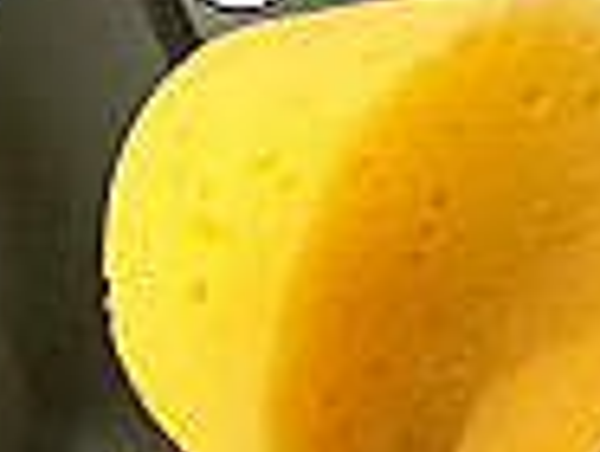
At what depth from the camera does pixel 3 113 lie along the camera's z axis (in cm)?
24.1

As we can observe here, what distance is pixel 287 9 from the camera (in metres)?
0.194

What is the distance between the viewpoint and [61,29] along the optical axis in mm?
229

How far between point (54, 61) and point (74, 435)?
0.164 metres

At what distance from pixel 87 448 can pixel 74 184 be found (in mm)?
116

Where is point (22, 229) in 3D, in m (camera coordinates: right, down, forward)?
(-0.126, 0.001, 0.241)

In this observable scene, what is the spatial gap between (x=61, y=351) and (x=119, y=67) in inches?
4.94

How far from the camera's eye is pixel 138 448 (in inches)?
8.95

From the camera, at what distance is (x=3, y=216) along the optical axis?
24.4cm

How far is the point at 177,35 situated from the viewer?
0.215 metres

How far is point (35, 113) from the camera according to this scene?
235mm

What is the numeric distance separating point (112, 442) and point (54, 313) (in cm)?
6.2

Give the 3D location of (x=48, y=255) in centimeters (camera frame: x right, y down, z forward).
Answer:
(-11.2, 1.3, 23.8)

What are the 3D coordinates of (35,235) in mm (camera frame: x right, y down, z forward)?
(-118, 4, 239)

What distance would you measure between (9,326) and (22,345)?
1.1cm

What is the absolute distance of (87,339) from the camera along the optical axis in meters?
0.234

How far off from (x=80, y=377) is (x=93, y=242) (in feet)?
0.200

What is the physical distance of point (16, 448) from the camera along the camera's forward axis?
27.3 cm
